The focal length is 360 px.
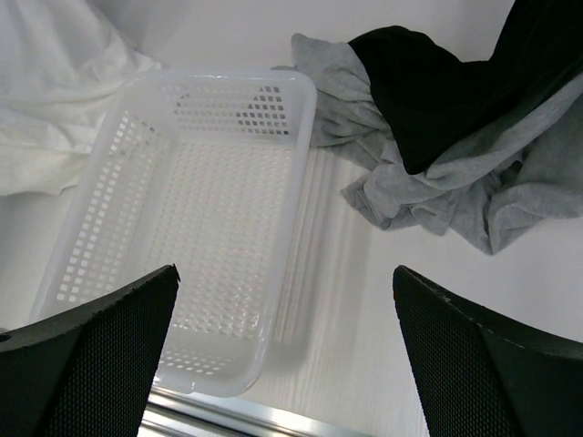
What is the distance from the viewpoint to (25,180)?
0.506m

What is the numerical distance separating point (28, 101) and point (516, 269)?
0.685m

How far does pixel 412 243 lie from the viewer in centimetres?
42.1

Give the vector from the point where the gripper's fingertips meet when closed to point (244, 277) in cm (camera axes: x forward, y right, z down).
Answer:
(29.8, -5.5, 5.0)

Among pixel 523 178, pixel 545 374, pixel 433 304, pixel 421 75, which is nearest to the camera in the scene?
pixel 545 374

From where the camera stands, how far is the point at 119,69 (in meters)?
0.583

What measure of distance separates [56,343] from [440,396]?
3.93 inches

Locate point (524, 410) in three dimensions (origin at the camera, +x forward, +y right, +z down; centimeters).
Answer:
(6.7, 4.4, 3.6)

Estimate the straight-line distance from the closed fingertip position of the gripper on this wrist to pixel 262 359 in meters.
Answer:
0.195

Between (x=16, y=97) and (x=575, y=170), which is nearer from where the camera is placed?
(x=575, y=170)

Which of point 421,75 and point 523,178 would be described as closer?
point 523,178

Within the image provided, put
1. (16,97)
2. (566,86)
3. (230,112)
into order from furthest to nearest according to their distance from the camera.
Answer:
1. (16,97)
2. (230,112)
3. (566,86)

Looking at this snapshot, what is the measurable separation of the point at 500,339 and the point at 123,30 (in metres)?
0.774

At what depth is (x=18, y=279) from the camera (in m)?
0.520

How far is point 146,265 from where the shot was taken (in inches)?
18.90

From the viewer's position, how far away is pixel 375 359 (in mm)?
389

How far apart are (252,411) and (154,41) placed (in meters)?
0.611

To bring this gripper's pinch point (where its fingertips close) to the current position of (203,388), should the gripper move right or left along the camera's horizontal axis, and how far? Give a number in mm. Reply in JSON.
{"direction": "left", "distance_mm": 74}

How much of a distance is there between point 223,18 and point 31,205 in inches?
17.34

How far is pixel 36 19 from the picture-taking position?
48.9cm

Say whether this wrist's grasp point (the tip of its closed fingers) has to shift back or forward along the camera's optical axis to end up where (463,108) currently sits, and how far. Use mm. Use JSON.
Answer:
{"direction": "forward", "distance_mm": 136}

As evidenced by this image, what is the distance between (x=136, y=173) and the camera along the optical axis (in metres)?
0.481

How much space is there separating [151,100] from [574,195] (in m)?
0.486

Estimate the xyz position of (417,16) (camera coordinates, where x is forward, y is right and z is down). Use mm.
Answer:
(524, 187, -304)

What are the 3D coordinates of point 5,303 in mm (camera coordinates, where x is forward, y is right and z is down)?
(511, -415, 119)

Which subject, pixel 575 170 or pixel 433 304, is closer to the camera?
pixel 433 304

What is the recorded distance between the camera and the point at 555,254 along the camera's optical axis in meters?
0.385
